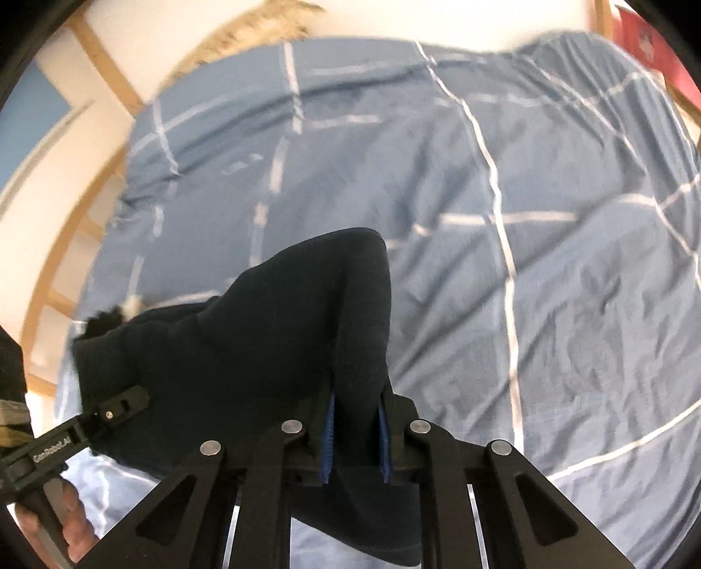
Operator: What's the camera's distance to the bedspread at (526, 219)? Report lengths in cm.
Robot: It's 25.9 cm away.
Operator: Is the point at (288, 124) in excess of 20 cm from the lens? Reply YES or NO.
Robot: YES
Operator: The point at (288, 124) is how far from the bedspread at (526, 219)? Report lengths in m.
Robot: Around 0.465 m.
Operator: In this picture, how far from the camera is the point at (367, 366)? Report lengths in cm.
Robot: The camera is 10.0 cm from the point at (367, 366).
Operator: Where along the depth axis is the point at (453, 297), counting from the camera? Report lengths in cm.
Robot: It's about 24.9 cm away.
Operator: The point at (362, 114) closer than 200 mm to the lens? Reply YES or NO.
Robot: NO
